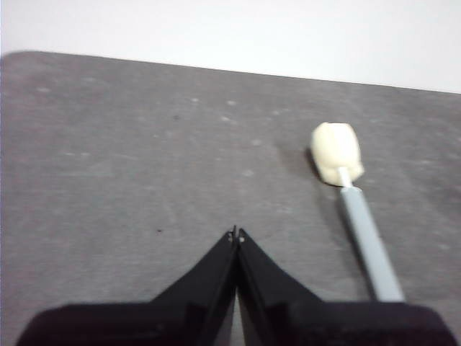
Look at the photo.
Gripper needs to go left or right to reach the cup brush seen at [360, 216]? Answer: Right
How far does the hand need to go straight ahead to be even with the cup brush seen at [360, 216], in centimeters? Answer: 17.3cm
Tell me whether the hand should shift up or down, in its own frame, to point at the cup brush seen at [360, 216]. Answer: Down
